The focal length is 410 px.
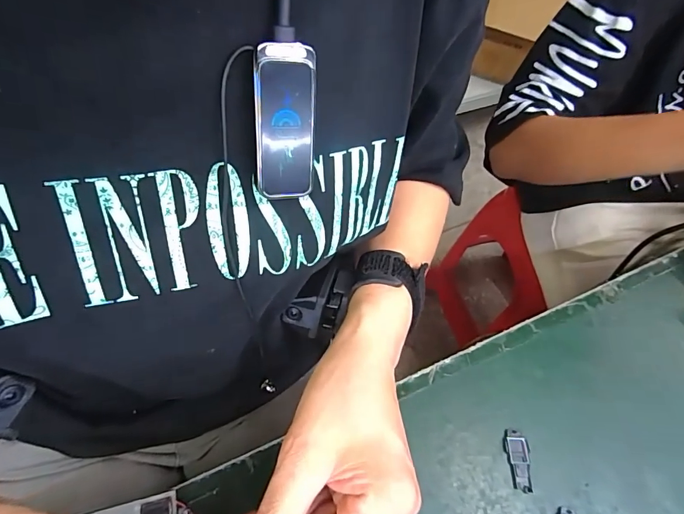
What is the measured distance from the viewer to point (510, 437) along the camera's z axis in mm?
301

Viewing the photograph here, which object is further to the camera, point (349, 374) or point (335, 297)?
point (335, 297)

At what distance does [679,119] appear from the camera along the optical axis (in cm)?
36.2

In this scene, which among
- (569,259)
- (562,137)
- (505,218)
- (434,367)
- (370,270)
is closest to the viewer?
(370,270)

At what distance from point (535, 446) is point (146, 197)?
0.985ft

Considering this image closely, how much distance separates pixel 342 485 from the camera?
0.622 ft

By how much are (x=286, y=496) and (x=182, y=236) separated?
12.9cm

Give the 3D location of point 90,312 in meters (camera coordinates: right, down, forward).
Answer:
(-0.117, 0.026, 0.192)

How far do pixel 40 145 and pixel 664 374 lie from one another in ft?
1.436

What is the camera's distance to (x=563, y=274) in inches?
25.39

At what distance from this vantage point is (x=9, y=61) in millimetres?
138

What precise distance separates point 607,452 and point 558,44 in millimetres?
452

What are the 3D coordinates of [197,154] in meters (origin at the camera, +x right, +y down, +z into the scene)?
(-0.064, -0.045, 0.181)

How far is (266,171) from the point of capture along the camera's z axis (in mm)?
188

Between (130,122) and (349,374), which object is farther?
(349,374)

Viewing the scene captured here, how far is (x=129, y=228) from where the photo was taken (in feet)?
0.604

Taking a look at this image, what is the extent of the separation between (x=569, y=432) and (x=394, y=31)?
29.9 centimetres

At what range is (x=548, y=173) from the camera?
0.486 metres

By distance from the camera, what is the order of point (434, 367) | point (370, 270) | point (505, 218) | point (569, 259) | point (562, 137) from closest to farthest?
point (370, 270) < point (434, 367) < point (562, 137) < point (569, 259) < point (505, 218)

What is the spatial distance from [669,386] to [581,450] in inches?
3.95

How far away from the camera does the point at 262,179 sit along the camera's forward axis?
0.188 m

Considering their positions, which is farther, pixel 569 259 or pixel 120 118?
pixel 569 259

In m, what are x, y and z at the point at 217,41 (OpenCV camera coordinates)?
(-0.049, -0.085, 0.163)
